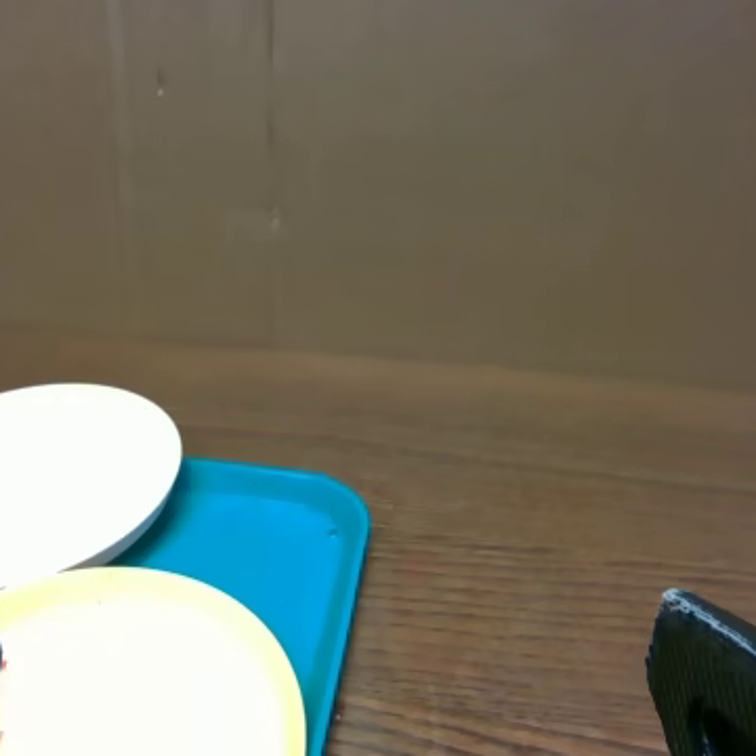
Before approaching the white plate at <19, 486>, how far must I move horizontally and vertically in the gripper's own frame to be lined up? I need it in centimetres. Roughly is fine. left 19, down 16
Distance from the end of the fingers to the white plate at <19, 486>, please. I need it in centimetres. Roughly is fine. 37
